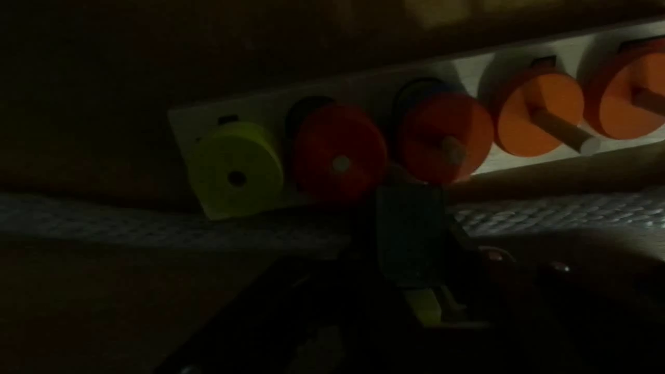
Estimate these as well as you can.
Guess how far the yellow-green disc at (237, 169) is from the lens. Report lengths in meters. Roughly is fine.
Approximately 0.15 meters.
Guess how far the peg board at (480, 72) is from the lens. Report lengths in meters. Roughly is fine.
Approximately 0.15 meters.
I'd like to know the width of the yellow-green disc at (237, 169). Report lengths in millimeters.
Approximately 36 millimeters.
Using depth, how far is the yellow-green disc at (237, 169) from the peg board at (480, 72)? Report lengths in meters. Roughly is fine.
Approximately 0.10 meters.
